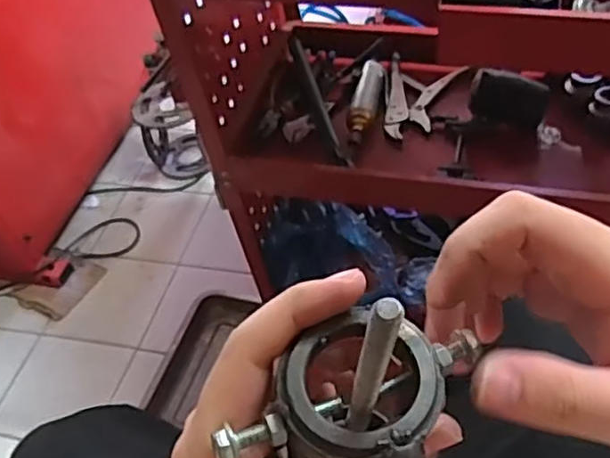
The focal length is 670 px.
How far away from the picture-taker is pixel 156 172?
4.915 ft

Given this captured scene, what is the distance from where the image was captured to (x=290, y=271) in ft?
3.558

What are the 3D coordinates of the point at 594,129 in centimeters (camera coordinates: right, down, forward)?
(41.0, -13.9, 91.2)

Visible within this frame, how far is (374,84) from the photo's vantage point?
0.992 metres

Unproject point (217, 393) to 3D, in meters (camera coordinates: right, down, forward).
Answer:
(-0.026, 0.050, 0.201)

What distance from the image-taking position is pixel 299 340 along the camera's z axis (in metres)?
0.202

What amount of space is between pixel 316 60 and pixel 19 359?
0.744 metres

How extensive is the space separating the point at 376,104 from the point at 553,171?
272 millimetres

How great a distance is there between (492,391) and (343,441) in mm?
46

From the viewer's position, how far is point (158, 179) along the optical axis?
148.3 cm

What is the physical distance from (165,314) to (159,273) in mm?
109

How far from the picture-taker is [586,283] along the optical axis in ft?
0.653

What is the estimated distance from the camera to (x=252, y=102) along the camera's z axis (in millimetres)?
980

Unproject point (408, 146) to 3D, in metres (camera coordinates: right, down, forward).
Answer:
(0.152, -0.117, 0.954)

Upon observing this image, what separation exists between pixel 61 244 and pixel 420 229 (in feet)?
2.391

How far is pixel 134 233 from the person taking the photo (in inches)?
55.04

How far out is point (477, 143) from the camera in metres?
0.936

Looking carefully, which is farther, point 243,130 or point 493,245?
point 243,130

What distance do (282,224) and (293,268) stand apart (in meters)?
0.074
